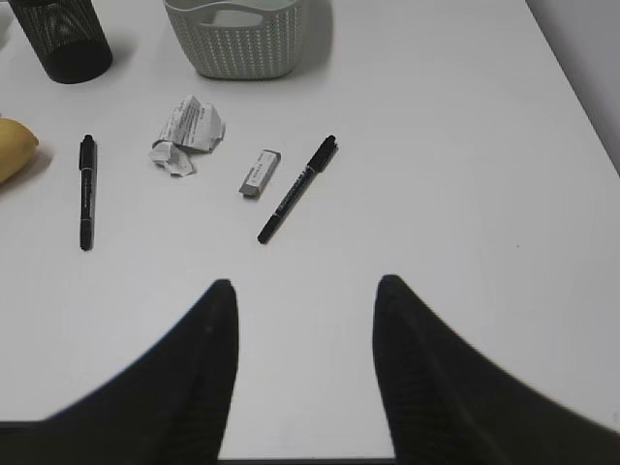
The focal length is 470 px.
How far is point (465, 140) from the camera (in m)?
0.47
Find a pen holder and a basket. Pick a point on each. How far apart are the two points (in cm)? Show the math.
Pen holder: pixel (63, 31), depth ~ 50.1 cm
Basket: pixel (233, 39), depth ~ 48.3 cm
Gap across the image ~ 18.1 cm
Depth gap = 50.1 - 48.3 = 1.8 cm
Total distance = sqrt(gap across the image**2 + depth gap**2) = sqrt(18.1**2 + 1.8**2) = 18.2 cm
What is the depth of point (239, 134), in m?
0.49
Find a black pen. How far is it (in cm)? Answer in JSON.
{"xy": [320, 160], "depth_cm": 44.8}
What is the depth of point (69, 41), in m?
0.51
